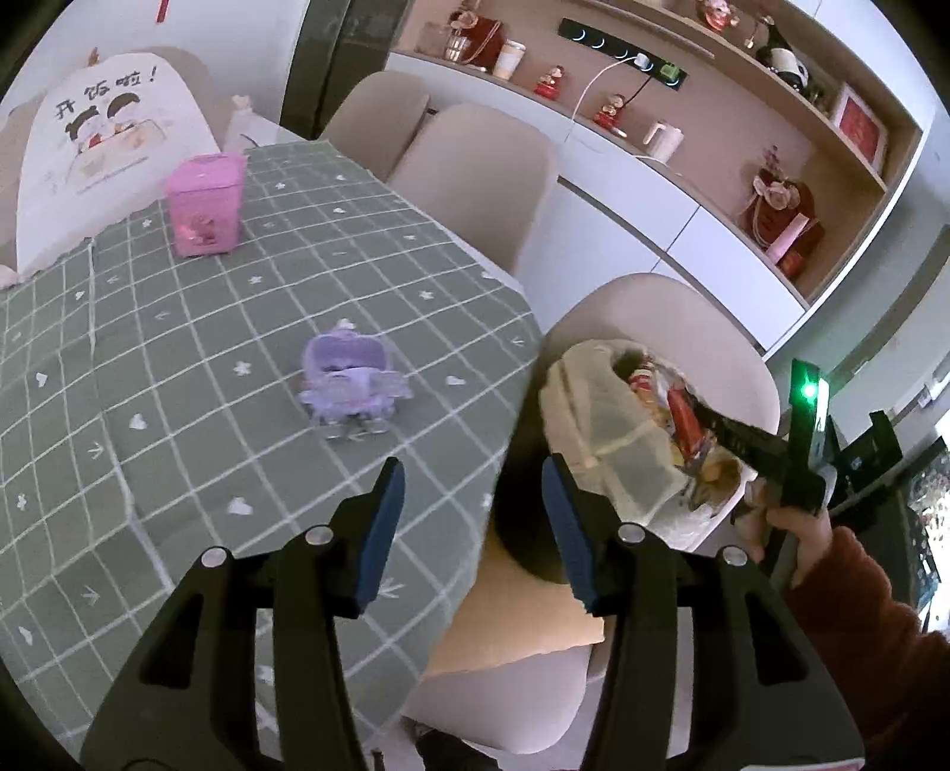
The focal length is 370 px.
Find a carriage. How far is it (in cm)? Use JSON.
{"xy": [352, 380], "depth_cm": 22.1}
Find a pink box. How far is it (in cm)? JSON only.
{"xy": [205, 205], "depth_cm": 24.0}
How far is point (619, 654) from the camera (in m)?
0.04
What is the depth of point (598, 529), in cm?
7.7
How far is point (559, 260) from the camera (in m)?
1.06
